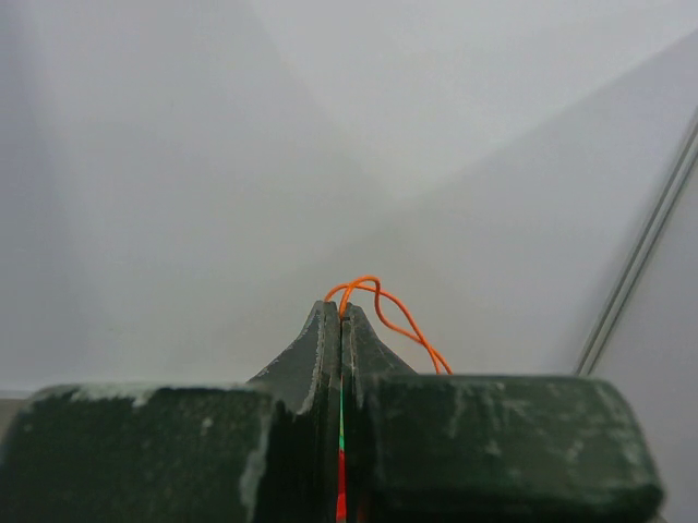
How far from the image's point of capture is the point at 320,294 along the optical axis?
755 mm

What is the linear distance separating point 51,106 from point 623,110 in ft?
2.978

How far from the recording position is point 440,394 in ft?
0.110

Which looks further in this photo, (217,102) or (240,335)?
(240,335)

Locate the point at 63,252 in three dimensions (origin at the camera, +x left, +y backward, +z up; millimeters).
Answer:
(420, -622, 17)

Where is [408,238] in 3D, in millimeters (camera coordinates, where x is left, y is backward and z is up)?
(-103, -756, 45)

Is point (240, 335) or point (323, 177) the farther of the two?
point (240, 335)

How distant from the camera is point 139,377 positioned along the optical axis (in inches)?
28.69

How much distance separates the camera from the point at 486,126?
712mm

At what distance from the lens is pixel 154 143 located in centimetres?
59.7

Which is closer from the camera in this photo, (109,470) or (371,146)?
(109,470)

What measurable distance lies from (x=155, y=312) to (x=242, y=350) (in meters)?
0.161

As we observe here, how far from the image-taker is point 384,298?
792mm

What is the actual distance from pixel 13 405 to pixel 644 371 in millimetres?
1125

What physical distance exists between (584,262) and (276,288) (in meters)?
0.627

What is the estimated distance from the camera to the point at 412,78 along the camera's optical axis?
651 mm

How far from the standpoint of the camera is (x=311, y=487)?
6.3cm

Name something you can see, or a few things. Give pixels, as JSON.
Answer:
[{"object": "orange cable", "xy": [376, 293]}]
